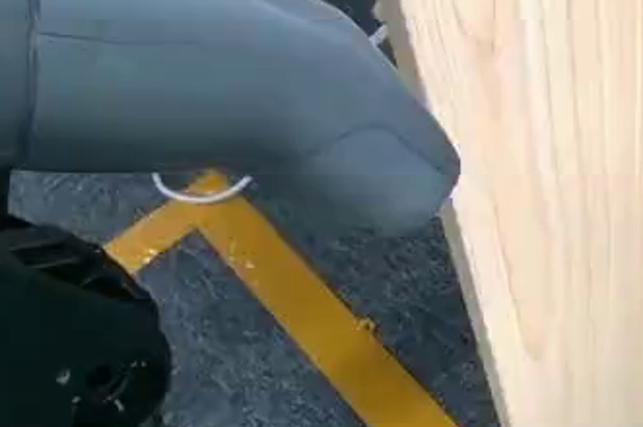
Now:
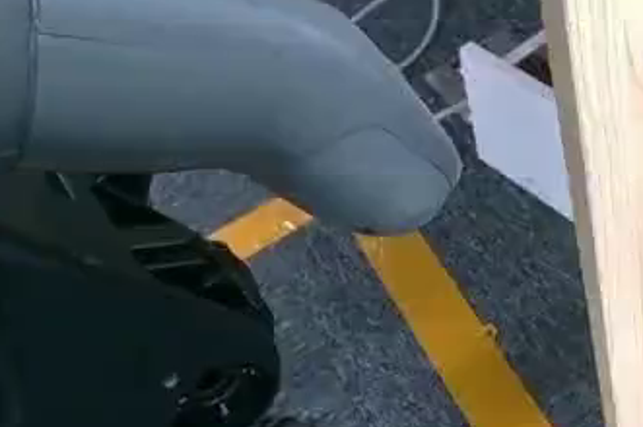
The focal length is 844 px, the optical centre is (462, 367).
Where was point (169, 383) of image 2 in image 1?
[62, 379]
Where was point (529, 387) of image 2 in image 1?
[413, 373]
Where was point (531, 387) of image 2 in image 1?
[415, 372]
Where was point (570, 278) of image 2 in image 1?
[437, 265]
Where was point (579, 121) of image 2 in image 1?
[419, 72]
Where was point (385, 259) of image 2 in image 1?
[253, 270]
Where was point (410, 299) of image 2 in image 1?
[284, 306]
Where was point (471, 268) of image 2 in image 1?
[339, 268]
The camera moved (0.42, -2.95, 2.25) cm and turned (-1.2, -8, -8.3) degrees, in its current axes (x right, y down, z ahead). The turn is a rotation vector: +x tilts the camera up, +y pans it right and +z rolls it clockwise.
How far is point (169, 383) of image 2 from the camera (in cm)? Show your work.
Match in image 1: (62, 379)
Lens distortion: small
With the camera's turn undone = (62, 379) rotated by (1.2, 8, 8.3) degrees = (201, 315)
Disparity in y = 315 - 383 = -68 px
Pixels from centre = 315 - 367 = -52 px
Depth = (focal length · move down - pixels from centre · move ahead) / disparity = (844 · (-2.95) - (-52) · 2.25) / (-68) = (-2489.8 - (-117)) / (-68) = -2372.8 / (-68) = 34.9 cm
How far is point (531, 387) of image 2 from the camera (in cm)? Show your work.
Match in image 1: (415, 372)
Lens distortion: small
With the camera's turn undone = (415, 372) rotated by (1.2, 8, 8.3) degrees = (534, 356)
Disparity in y = 356 - 387 = -31 px
Pixels from centre = 356 - 367 = -11 px
Depth = (focal length · move down - pixels from centre · move ahead) / disparity = (844 · (-2.95) - (-11) · 2.25) / (-31) = (-2489.8 - (-24.75)) / (-31) = -2465.05 / (-31) = 79.5 cm
